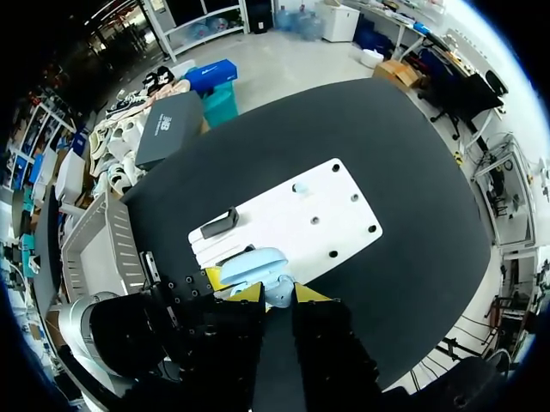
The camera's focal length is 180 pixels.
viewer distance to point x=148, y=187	32cm.
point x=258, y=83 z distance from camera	134cm.
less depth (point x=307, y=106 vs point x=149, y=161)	Point x=307, y=106.
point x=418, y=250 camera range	27cm.
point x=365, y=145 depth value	32cm.
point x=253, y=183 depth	31cm.
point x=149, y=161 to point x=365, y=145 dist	63cm.
